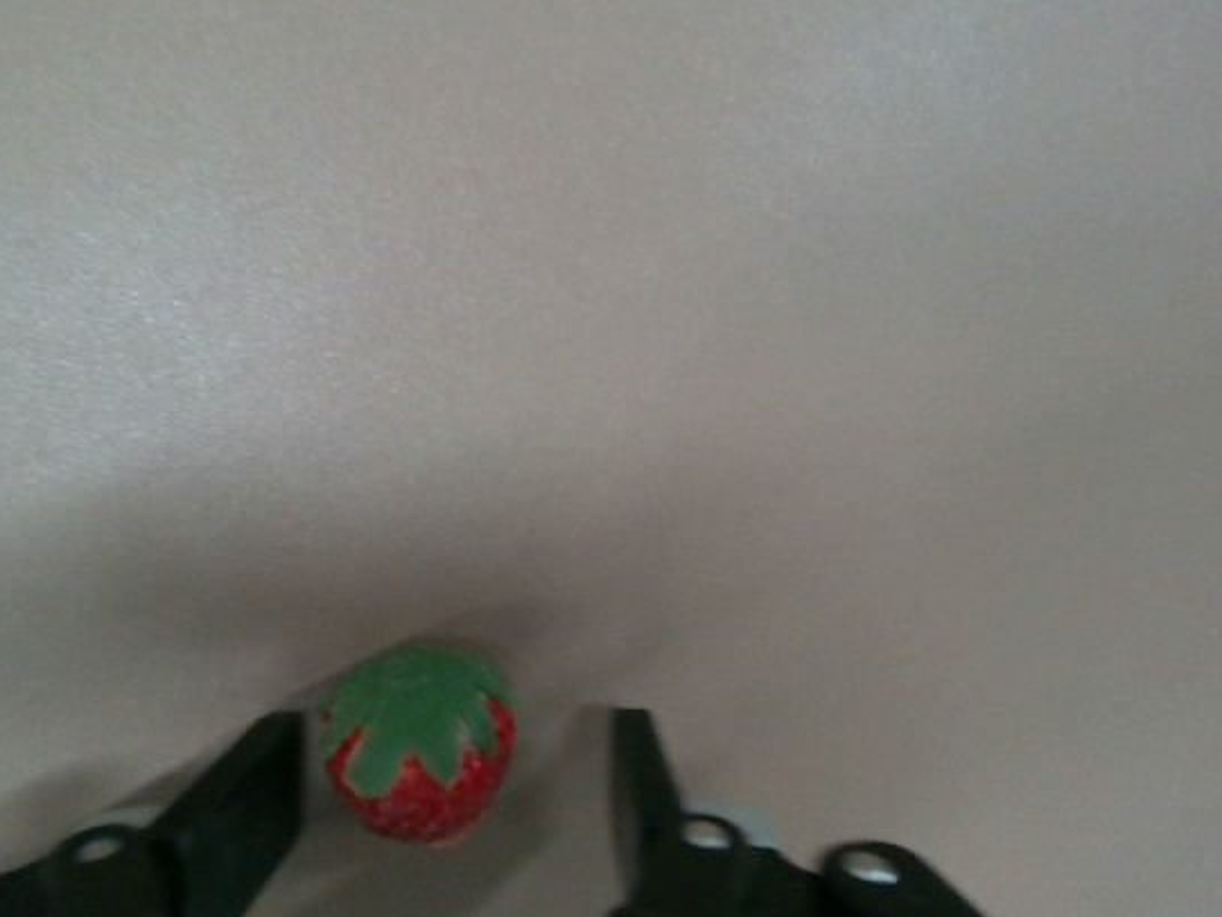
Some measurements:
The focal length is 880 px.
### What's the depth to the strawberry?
5 inches.

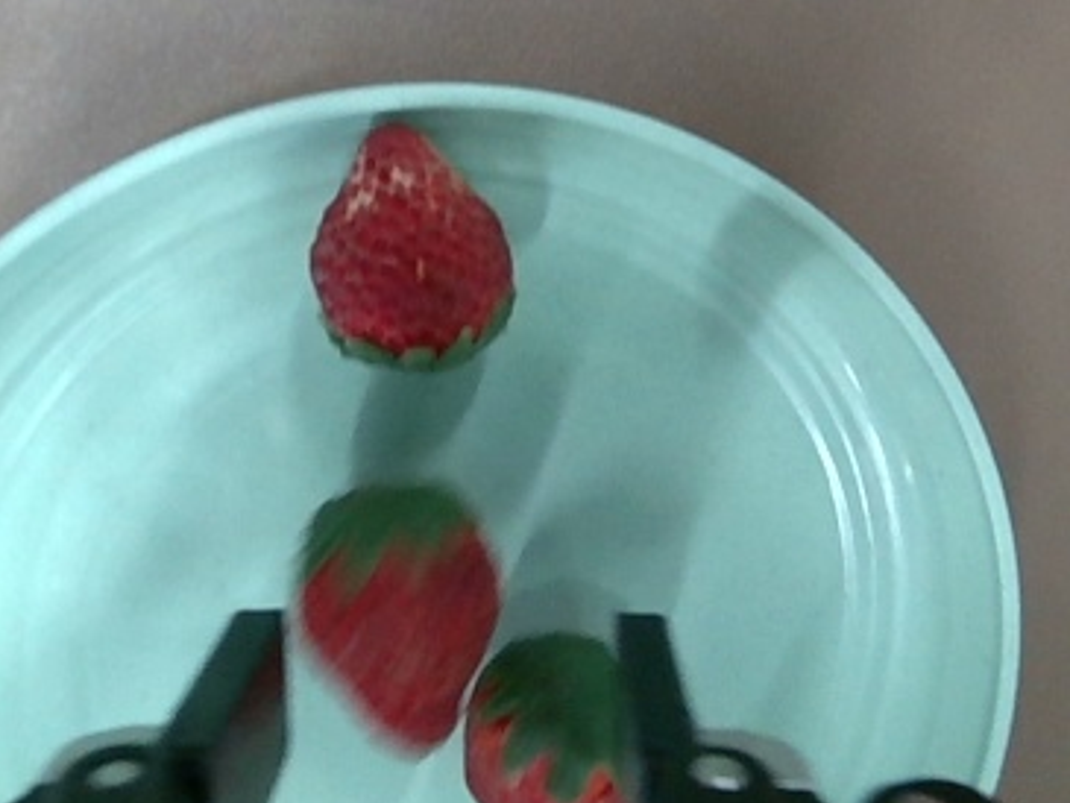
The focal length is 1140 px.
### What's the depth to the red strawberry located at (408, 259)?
6 inches.

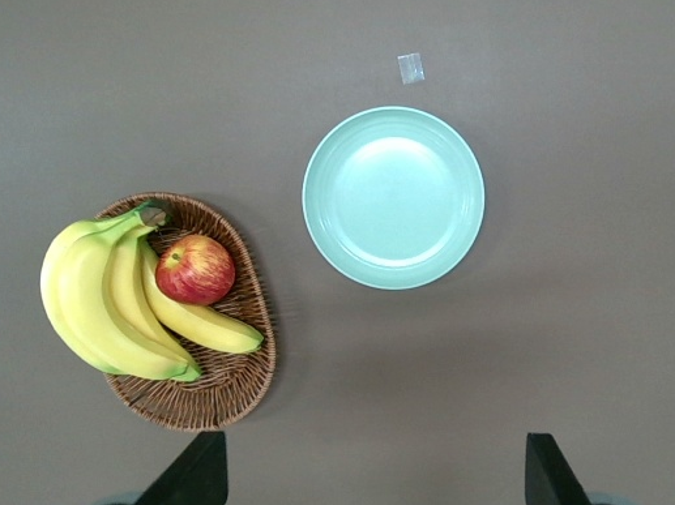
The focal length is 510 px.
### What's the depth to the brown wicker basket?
24 inches.

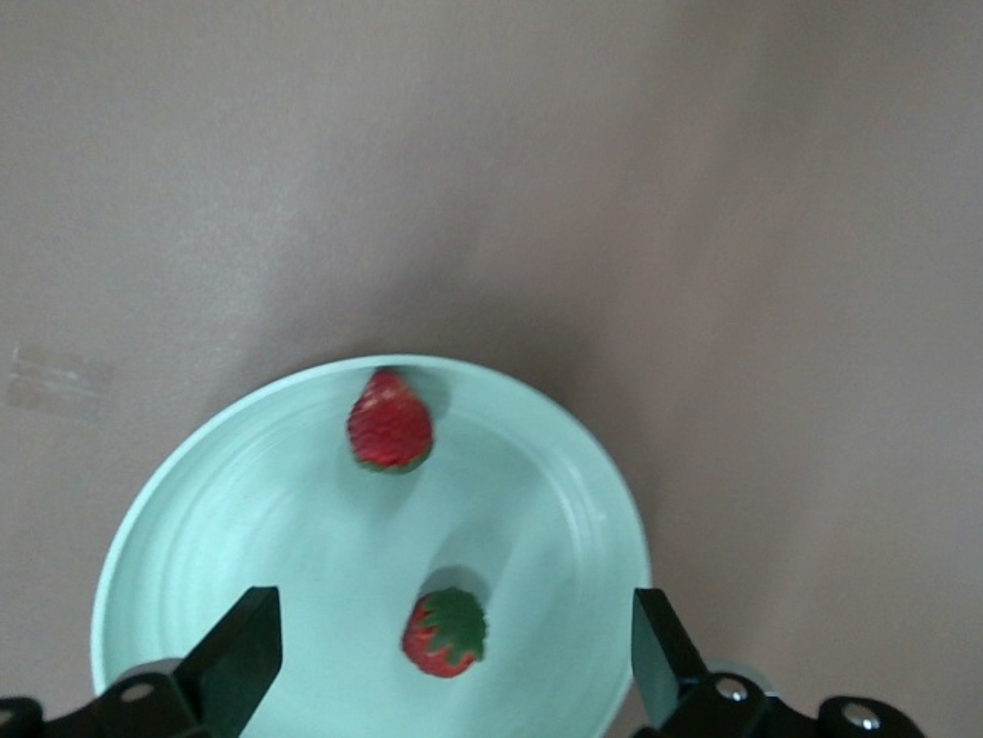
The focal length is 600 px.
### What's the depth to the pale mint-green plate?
9 inches.

